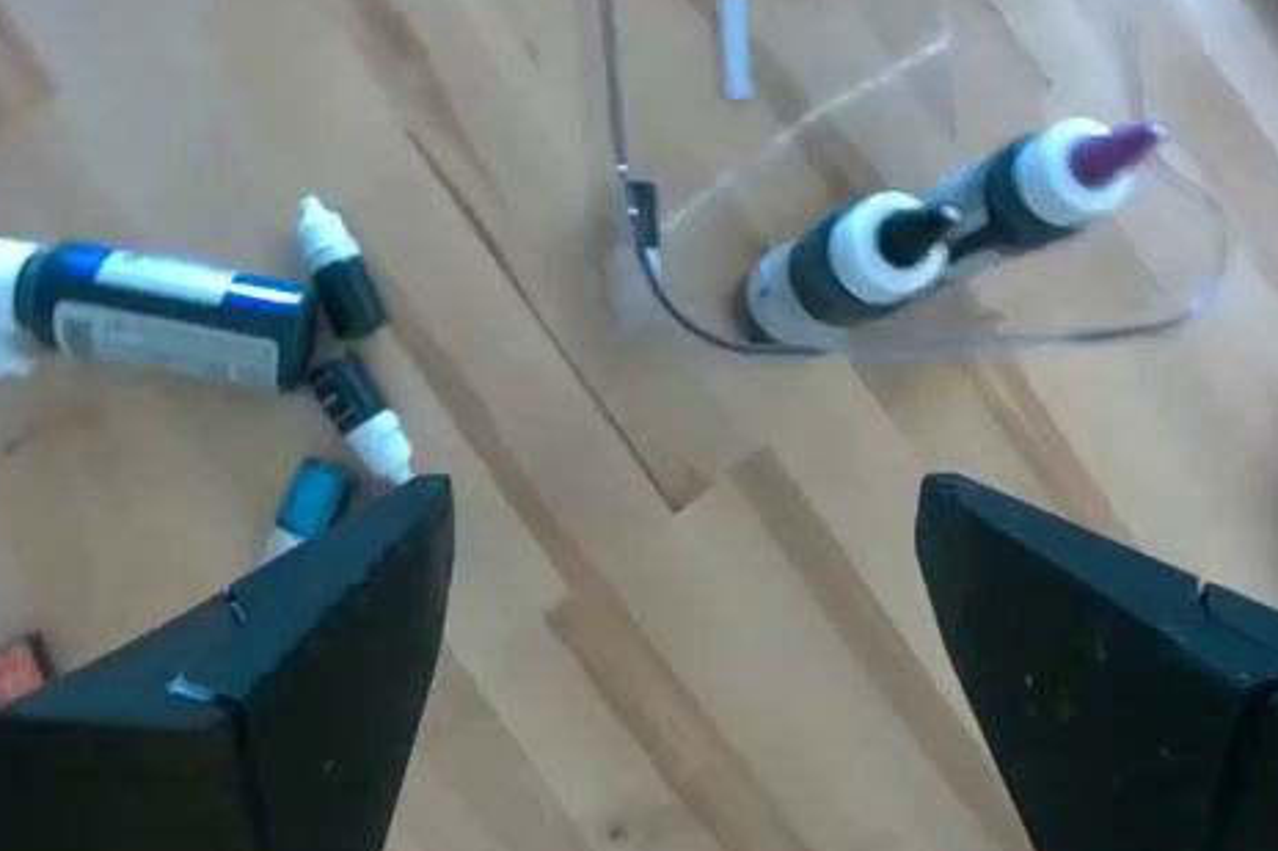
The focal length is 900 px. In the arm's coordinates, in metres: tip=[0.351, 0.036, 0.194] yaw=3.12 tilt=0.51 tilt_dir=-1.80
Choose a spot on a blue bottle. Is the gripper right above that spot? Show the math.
Blue bottle: at (122, 307)
Where the gripper would land: (587, 507)
Error right in the image ~ -0.140 m
Error up in the image ~ 0.057 m
Image right, in the arm's axes = (cos(yaw), sin(yaw)) = (cos(3.12), sin(3.12)) = (-1.000, 0.022)
Image up, in the arm's axes = (-sin(yaw), cos(yaw)) = (-0.022, -1.000)
Move = error right * image right + error up * image up = -0.140 * (-1.000, 0.022) + 0.057 * (-0.022, -1.000) = (0.139, -0.060) m
Target = tip + move = (0.351, 0.036) + (0.139, -0.060) = (0.490, -0.024) m
Distance to move = sqrt(0.139**2 + (-0.060)**2) = 0.151 m
Lined up (within 0.02 m)? 0.151 >= 0.02, so no
